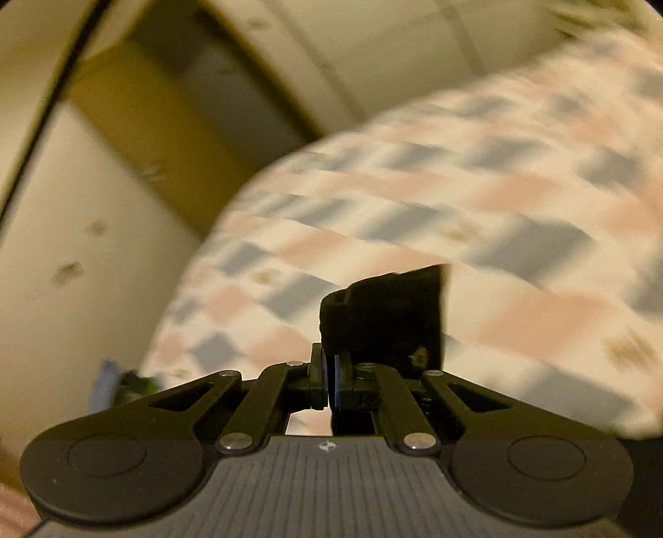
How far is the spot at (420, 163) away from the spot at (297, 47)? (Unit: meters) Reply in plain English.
Close to 1.56 m.
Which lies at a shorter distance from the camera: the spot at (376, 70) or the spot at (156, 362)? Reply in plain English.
the spot at (156, 362)
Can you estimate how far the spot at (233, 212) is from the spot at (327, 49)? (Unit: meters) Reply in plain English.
Best guess: 1.29 m.
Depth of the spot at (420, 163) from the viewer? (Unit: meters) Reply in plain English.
Somewhere near 0.76 m.
